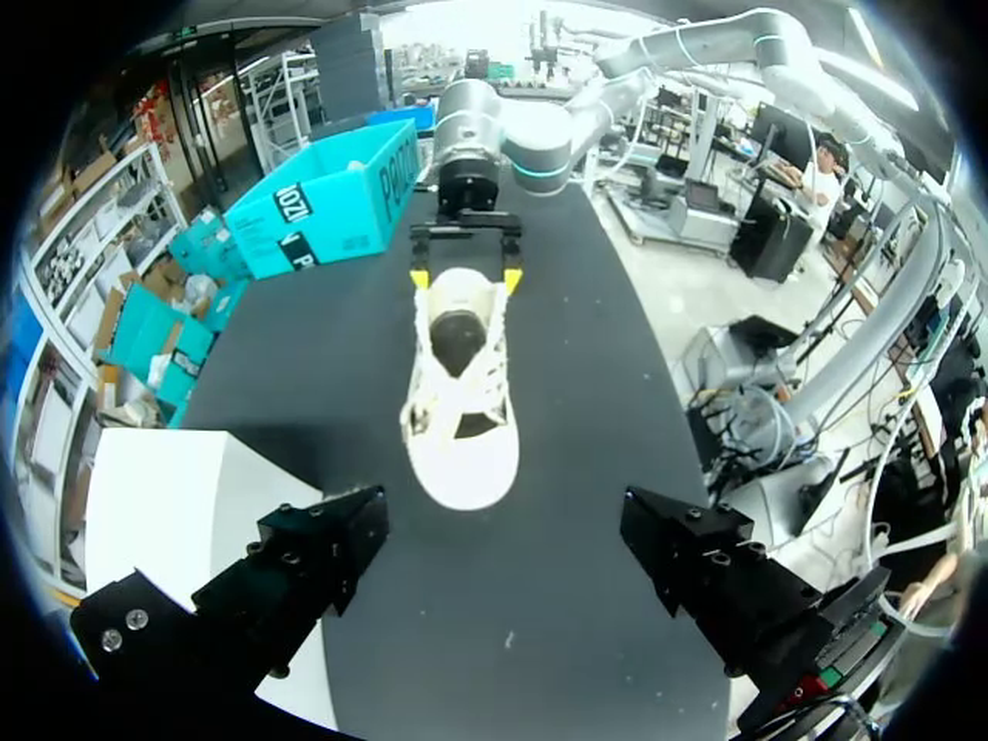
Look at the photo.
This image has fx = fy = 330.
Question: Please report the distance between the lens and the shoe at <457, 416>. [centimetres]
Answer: Approximately 25.0 centimetres.

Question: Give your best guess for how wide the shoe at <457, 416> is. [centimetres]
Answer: Approximately 8.2 centimetres.

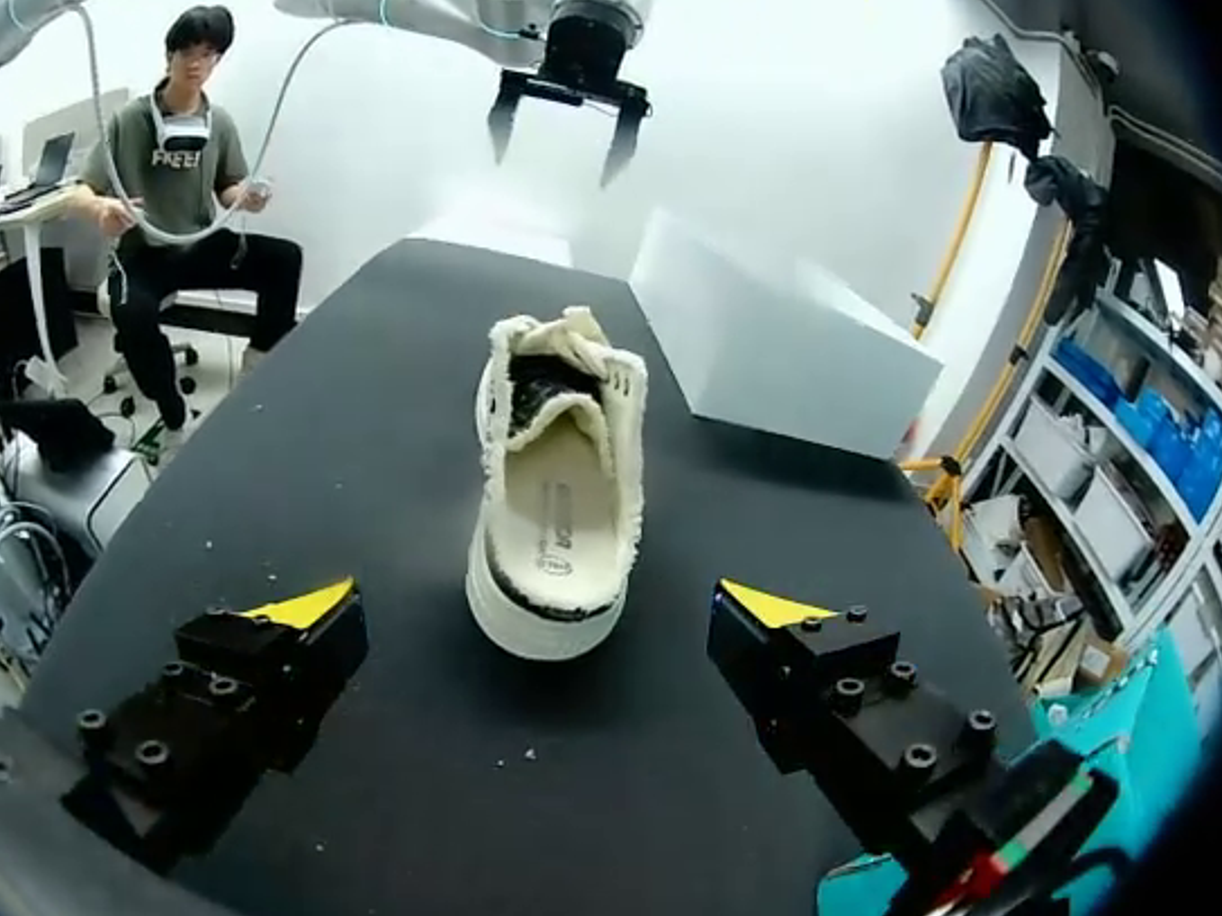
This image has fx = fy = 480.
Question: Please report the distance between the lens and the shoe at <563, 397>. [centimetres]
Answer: Approximately 24.0 centimetres.

